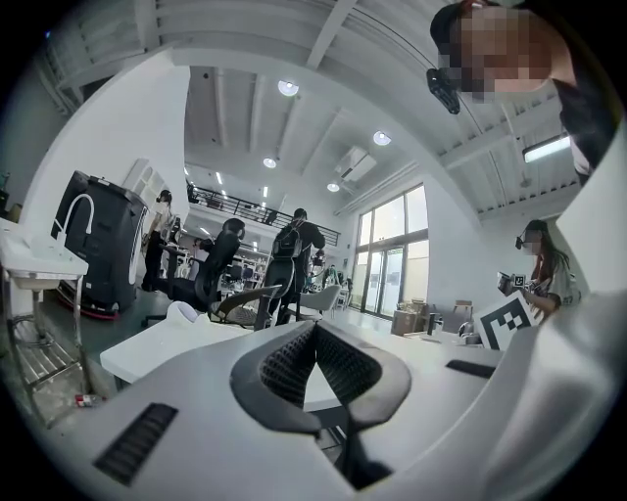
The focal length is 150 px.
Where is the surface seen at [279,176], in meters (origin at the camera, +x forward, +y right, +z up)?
(6.437, -1.577, 3.474)

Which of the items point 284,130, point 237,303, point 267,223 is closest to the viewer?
point 237,303

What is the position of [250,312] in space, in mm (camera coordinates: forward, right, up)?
(1094, -509, -506)

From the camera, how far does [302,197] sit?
693.8 cm

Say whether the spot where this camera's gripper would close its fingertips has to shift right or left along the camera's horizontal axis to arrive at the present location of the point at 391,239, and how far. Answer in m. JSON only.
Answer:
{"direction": "right", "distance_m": 2.630}

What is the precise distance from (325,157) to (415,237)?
4.518 meters

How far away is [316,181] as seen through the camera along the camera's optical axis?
22.073ft

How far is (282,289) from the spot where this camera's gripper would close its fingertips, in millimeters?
1331

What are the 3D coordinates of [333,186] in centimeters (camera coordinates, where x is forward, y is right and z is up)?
(577.8, 83.3, 264.2)

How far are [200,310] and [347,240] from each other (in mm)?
6282

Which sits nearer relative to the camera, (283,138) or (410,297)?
(410,297)

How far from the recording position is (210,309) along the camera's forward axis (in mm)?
845

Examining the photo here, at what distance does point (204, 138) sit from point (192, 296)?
740.6 centimetres

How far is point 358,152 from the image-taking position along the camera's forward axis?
4229mm

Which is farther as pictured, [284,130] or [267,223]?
[267,223]

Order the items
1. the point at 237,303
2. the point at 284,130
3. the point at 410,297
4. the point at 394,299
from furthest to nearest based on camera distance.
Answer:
the point at 284,130 > the point at 394,299 > the point at 410,297 > the point at 237,303

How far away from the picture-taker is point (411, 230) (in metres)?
3.952

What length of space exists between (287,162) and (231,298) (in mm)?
6855

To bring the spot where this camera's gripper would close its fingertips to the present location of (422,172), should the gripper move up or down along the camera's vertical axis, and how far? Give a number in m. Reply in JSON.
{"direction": "up", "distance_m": 2.426}

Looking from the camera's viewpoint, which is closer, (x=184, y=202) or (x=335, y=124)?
(x=184, y=202)

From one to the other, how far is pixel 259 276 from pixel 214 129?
21.092 feet

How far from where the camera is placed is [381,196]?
5.321m

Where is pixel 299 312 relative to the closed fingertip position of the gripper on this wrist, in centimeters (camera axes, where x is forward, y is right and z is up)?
(113.0, -13.1, -49.6)

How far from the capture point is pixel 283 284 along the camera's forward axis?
55.26 inches

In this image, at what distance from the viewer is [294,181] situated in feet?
21.984

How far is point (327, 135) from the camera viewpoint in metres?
4.470

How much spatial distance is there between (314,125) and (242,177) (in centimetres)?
377.7
